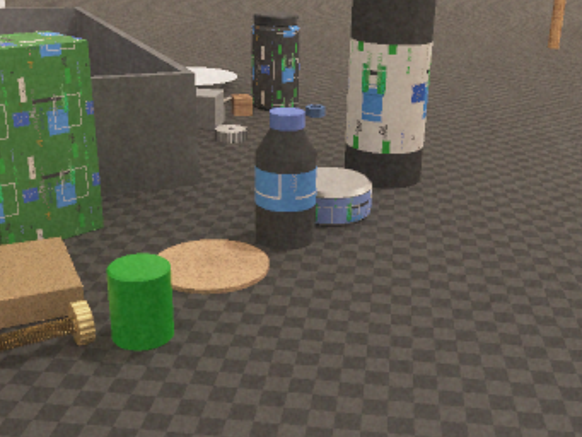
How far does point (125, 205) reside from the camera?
735 millimetres

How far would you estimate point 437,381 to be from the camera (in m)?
0.46

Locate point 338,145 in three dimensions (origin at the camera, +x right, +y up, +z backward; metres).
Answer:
(0.063, 0.095, -0.948)

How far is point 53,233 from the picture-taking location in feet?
2.12

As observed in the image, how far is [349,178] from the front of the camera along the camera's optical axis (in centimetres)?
71.8

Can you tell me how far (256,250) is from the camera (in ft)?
2.07

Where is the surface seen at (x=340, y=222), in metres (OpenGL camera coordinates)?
(0.048, -0.004, -0.687)

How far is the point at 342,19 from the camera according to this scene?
2224 mm

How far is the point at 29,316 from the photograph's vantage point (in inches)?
20.41

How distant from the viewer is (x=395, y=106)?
0.76 m

